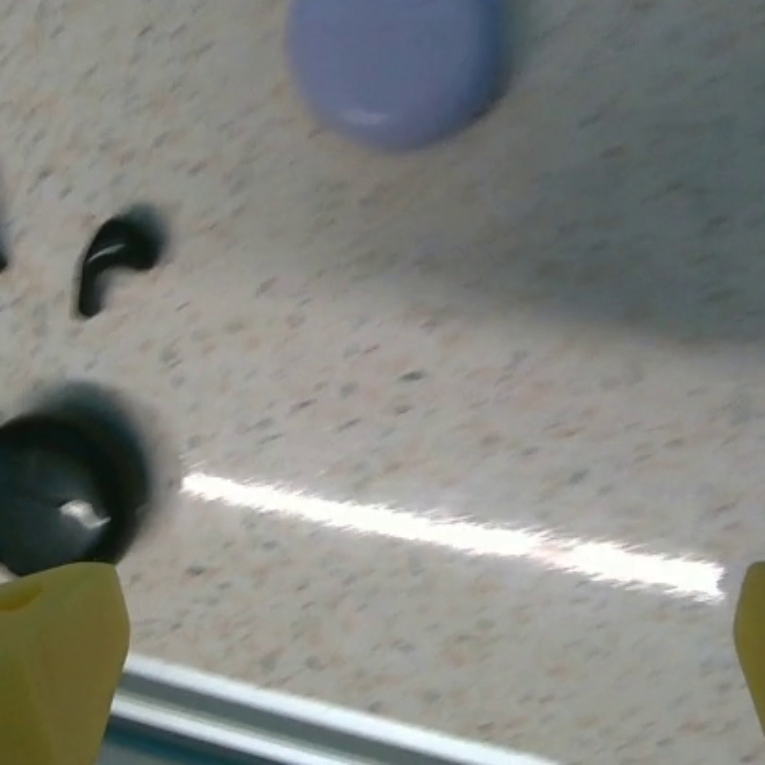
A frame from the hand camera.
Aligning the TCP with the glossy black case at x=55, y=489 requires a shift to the left.
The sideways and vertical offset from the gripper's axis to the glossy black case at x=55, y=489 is 10 centimetres to the left and 5 centimetres down.
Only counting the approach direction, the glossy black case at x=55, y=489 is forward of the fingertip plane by 9 centimetres.
